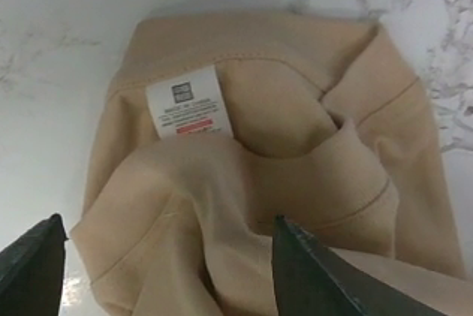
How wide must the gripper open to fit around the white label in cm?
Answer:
2.3 cm, roughly.
